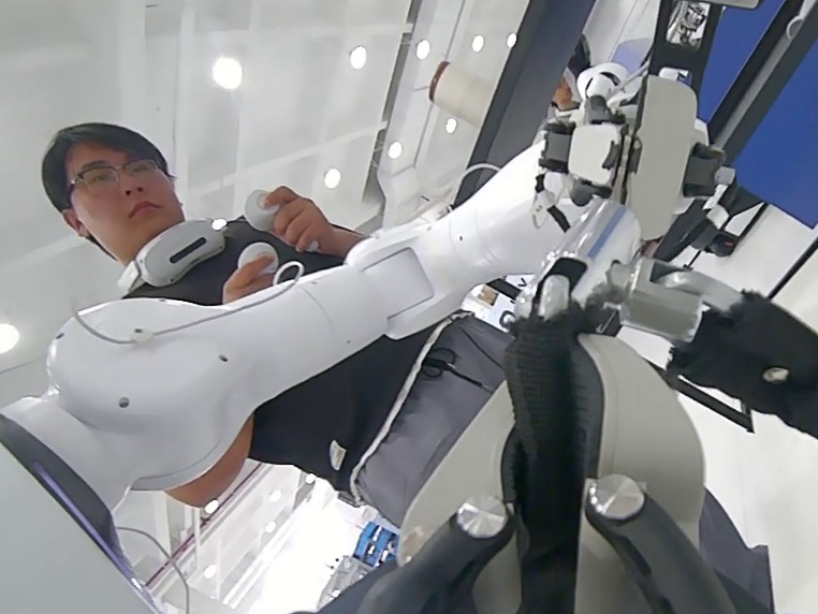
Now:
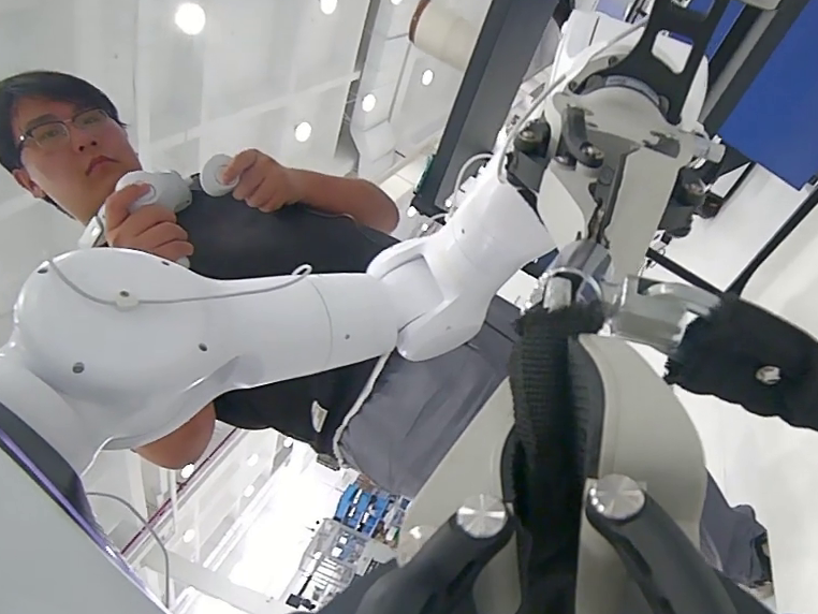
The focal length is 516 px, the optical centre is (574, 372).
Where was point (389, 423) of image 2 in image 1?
[404, 463]
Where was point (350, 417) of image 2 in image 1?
[367, 455]
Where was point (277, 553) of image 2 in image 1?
[296, 591]
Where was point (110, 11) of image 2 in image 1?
[152, 67]
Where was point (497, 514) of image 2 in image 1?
on the gripper
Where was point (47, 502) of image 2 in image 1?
[81, 538]
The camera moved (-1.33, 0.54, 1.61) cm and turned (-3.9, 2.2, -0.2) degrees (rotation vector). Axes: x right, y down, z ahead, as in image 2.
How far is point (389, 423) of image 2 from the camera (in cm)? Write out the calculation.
Same point in image 1: (404, 463)
Lens distortion: small
Without the rotation = (404, 463) rotated by (3.9, -2.2, 0.2) degrees = (383, 428)
Shift in x = 383 - 389 = -6 px, too small to triangulate
Depth by eye ≈ 78.6 cm
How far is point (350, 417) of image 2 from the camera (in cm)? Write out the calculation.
Same point in image 1: (367, 455)
Lens distortion: small
Without the rotation = (367, 455) rotated by (3.9, -2.2, 0.2) degrees = (345, 420)
Shift in x = 345 - 350 = -5 px, too small to triangulate
Depth by eye ≈ 78.6 cm
